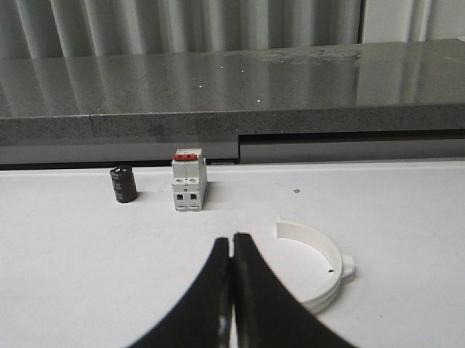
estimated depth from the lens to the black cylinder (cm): 48.7
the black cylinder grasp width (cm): 2.8
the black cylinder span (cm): 5.2
